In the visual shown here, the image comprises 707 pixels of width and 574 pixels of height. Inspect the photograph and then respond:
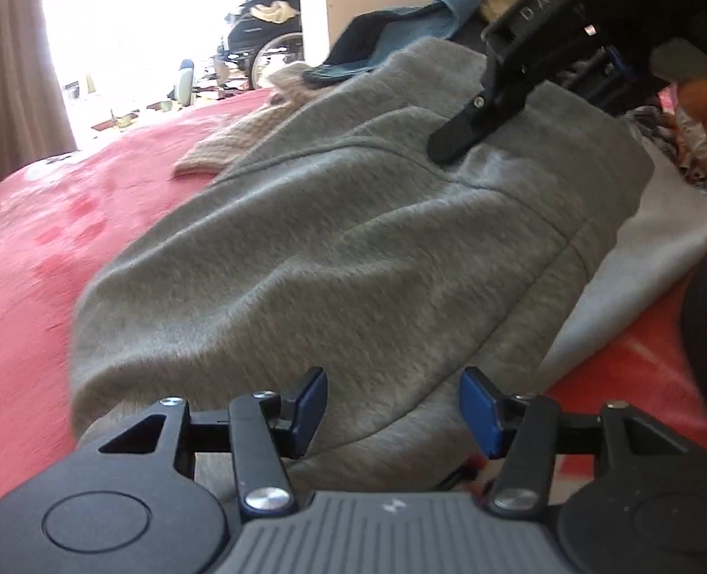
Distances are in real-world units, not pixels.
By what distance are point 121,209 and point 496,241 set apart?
467 mm

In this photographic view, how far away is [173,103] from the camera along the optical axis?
87.82 inches

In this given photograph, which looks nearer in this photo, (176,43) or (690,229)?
(690,229)

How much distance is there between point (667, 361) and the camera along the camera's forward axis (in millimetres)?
214

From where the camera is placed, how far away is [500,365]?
0.138 meters

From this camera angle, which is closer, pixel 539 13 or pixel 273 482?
pixel 273 482

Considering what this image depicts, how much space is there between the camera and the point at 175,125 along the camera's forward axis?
695 mm

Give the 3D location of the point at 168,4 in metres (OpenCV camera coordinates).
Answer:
(-1.434, -2.052, 2.387)

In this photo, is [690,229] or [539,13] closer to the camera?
[539,13]

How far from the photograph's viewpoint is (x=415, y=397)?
136 mm

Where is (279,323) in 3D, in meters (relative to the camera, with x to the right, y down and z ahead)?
(-0.026, 0.013, 0.147)

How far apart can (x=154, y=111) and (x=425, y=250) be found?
9.070 ft

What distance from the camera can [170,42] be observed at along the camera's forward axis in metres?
2.532

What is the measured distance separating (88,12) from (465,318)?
11.357ft

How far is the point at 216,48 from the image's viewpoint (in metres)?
2.034

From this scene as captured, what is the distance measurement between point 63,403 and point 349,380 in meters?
0.231

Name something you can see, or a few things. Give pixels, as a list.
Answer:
- grey sweatshirt (332, 253)

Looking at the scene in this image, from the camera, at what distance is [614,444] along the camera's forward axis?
6.5 centimetres
